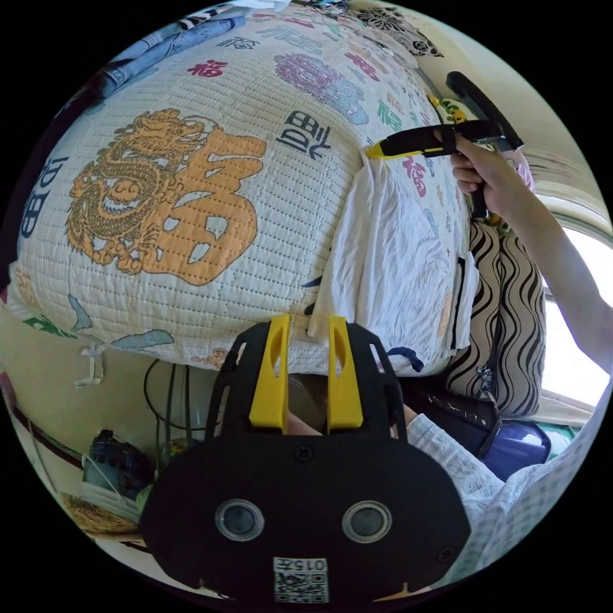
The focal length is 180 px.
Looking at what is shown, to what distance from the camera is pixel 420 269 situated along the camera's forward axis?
0.849 ft

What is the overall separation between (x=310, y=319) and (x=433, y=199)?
1.274 feet

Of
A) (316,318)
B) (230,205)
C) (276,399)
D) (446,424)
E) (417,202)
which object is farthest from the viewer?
(446,424)

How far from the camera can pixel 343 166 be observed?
0.152 metres

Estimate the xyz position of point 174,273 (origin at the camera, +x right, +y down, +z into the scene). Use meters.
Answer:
(-0.089, -0.025, 0.097)

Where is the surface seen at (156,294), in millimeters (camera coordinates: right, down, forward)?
(-102, -12, 93)

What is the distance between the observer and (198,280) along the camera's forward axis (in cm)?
10.7

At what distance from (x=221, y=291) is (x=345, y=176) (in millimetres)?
167

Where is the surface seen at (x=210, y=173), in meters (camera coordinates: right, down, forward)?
(-0.074, -0.103, 0.096)

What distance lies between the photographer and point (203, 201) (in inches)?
3.88

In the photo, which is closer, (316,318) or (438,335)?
(316,318)

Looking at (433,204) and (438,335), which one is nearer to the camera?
(433,204)

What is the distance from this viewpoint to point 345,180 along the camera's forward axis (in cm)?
15.7

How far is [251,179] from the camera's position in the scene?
113 mm

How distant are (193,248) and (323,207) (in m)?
0.117

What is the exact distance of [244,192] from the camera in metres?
0.112

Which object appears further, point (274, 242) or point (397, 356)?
point (397, 356)

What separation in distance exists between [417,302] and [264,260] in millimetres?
258

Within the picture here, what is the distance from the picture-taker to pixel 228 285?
0.389ft

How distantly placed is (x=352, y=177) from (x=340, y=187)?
2.6 cm

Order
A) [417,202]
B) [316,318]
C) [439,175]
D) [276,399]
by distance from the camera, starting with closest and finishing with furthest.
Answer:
[276,399] < [316,318] < [417,202] < [439,175]

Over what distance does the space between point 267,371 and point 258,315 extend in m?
0.065

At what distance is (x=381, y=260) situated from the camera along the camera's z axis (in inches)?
7.30
